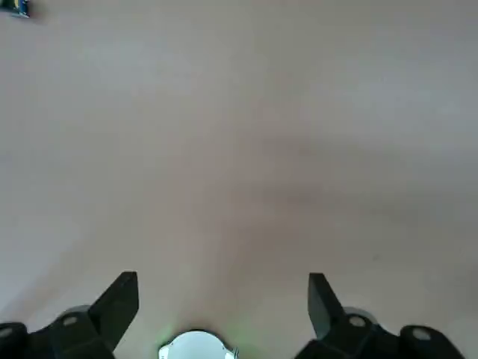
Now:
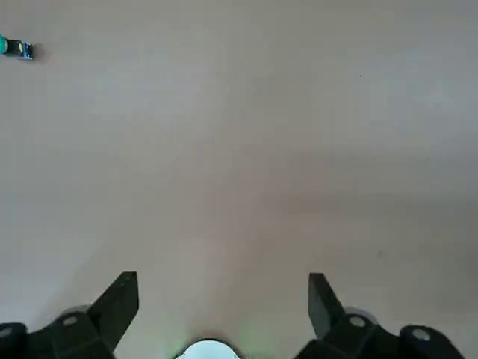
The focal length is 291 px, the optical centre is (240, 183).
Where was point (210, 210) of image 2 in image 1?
[213, 202]
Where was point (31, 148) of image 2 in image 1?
[22, 119]
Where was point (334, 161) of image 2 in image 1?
[344, 164]
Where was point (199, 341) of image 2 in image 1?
[187, 331]
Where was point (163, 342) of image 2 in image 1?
[151, 330]
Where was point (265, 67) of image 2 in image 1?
[287, 59]
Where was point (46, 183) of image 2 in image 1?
[37, 159]
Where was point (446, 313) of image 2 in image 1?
[428, 317]
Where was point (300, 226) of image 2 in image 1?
[302, 225]
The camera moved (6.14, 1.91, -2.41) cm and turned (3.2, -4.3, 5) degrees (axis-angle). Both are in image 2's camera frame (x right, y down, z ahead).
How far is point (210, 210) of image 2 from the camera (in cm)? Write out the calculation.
Same point in image 1: (213, 202)
Lens distortion: small
With the camera's turn undone = (213, 202) rotated by (-3.2, 4.3, -5) degrees = (237, 220)
Disparity in x = 237 - 210 = 27 px
Pixels from centre = 237 - 240 = -3 px
Depth = (focal length * move right - pixels from centre * move ahead) / disparity = (291 * 6.14 - (-3) * (-2.41)) / 27 = (1786.74 - 7.23) / 27 = 1779.51 / 27 = 65.9 cm
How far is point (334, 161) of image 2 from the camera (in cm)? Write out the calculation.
Same point in image 1: (344, 164)
Lens distortion: small
With the camera's turn undone = (344, 164) rotated by (-3.2, 4.3, -5) degrees = (368, 170)
Disparity in x = 368 - 334 = 34 px
Pixels from centre = 368 - 240 = 128 px
Depth = (focal length * move right - pixels from centre * move ahead) / disparity = (291 * 6.14 - 128 * (-2.41)) / 34 = (1786.74 - (-308.48)) / 34 = 2095.22 / 34 = 61.6 cm
